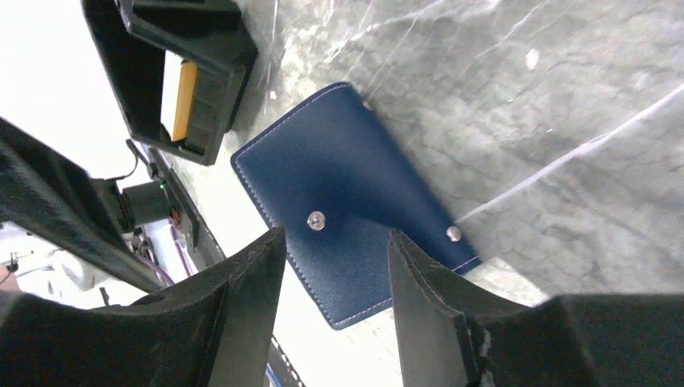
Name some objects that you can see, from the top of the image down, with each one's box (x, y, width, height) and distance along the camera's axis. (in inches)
1. black open box: [81, 0, 176, 165], 12.4 in
2. dark blue leather pouch: [231, 83, 249, 247], 6.5 in

